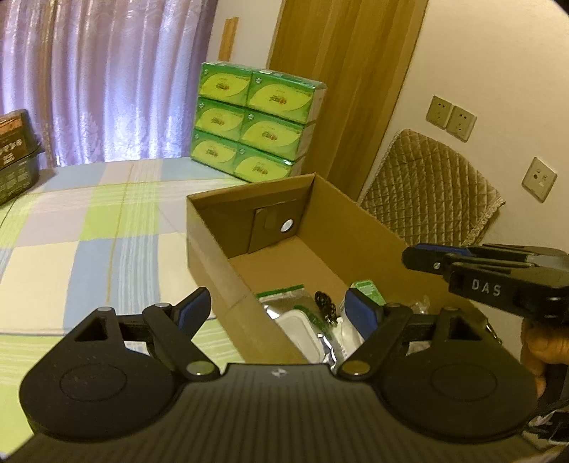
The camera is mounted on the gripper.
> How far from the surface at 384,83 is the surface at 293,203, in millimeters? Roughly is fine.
633
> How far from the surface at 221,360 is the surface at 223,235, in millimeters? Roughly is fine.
171
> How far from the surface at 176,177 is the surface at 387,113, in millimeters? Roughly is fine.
730
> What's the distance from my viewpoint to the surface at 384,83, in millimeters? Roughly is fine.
740
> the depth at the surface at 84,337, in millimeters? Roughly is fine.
66
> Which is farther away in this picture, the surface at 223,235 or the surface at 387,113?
surface at 387,113
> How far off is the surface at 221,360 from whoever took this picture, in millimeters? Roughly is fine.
281
